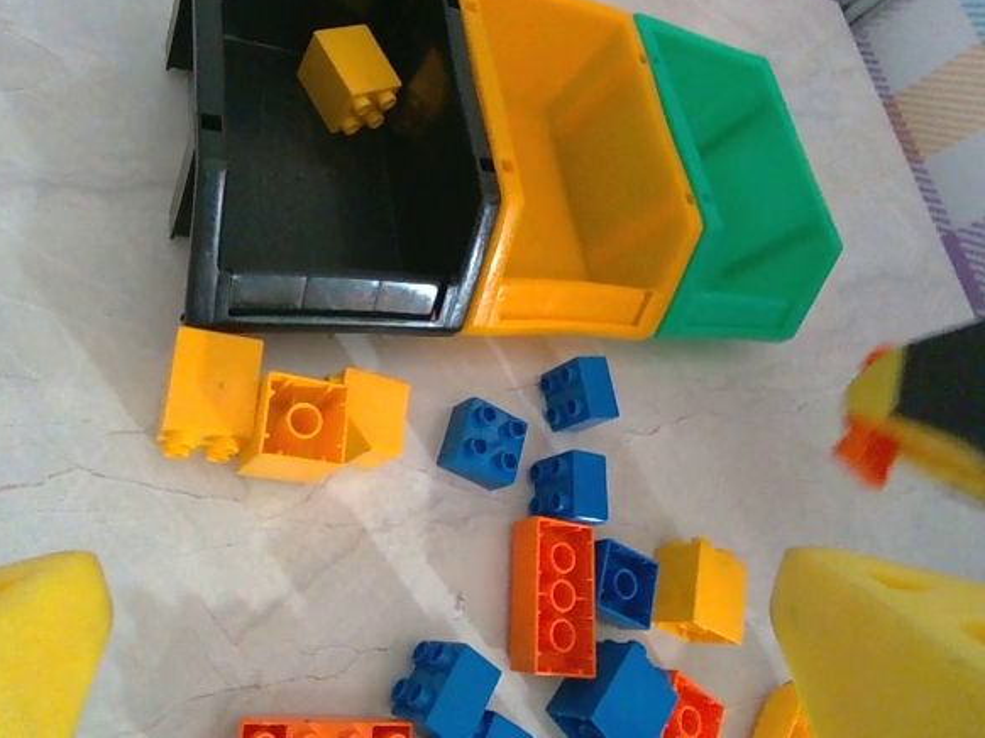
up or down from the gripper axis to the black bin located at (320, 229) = down
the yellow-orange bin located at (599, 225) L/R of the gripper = right
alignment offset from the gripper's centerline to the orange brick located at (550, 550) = 5.1 cm right, 14.2 cm down
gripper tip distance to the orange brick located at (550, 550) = 21.5 cm
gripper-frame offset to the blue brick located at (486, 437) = 2.4 cm right, 10.3 cm down, 18.3 cm forward
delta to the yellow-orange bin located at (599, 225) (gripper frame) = 9.6 cm right, 4.0 cm down, 30.4 cm forward
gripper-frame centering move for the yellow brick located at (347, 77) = 4.2 cm left, 4.4 cm up
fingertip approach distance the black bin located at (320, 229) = 24.3 cm
